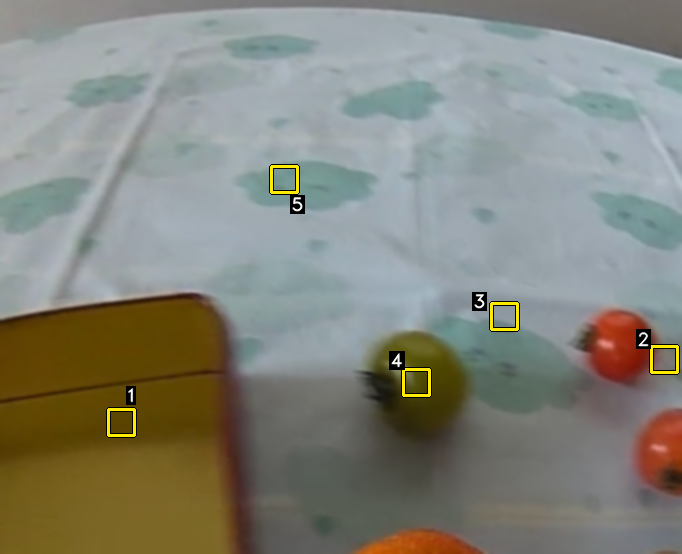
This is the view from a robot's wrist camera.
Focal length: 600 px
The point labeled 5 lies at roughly 322mm from the camera.
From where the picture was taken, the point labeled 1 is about 219mm away.
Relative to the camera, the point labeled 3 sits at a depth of 255mm.
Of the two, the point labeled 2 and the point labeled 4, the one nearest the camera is the point labeled 4.
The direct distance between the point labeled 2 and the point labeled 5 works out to 211mm.
